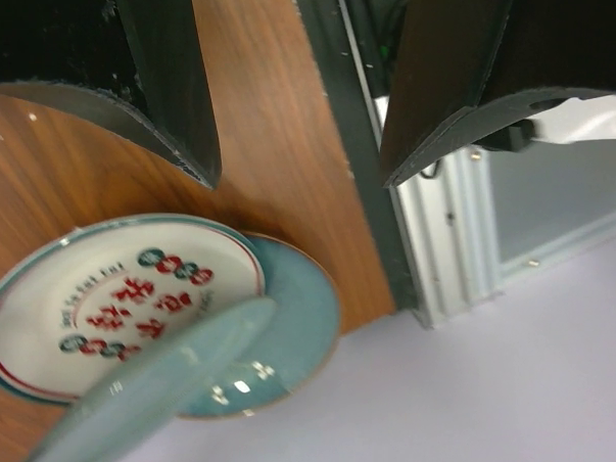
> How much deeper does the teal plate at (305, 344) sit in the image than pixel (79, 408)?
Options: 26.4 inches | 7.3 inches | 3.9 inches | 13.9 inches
7.3 inches
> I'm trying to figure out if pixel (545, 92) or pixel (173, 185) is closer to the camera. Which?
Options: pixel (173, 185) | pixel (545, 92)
pixel (545, 92)
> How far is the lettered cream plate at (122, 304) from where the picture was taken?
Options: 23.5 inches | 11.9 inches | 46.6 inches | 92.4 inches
11.9 inches
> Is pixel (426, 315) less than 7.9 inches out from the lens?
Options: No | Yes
No
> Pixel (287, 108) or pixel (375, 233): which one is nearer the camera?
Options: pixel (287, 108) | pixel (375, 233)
pixel (287, 108)
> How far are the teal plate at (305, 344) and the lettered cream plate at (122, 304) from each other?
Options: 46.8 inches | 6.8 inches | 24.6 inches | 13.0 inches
6.8 inches
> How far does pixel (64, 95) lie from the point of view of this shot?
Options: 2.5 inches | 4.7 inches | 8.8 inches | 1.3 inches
2.5 inches
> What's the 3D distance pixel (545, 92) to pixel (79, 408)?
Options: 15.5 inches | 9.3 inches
9.3 inches
